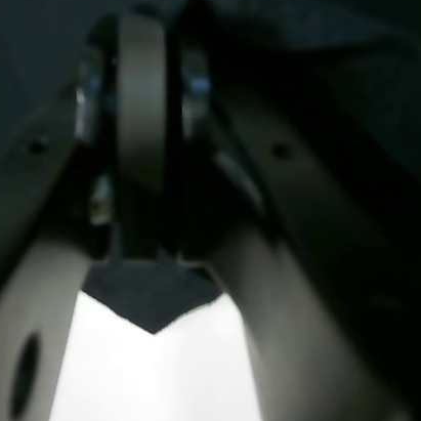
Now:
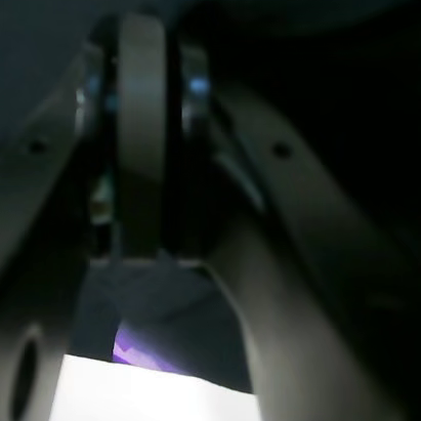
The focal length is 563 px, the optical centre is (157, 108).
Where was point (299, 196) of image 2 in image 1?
on the gripper
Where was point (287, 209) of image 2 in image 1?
on the gripper
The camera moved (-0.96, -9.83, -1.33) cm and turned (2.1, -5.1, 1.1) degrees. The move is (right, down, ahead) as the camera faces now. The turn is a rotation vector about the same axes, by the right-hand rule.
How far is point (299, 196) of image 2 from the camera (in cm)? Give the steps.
Match in image 1: it moves with the camera, so can't triangulate
Depth ~ 7.4 cm
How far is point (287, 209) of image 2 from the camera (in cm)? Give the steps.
Match in image 1: it moves with the camera, so can't triangulate
Depth ~ 7.1 cm
